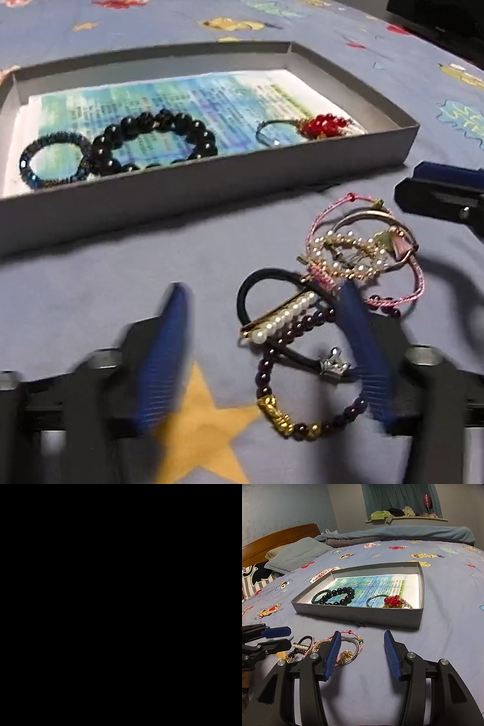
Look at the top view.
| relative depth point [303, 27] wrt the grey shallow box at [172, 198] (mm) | 385 |
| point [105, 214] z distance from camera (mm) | 168 |
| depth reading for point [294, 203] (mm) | 208 |
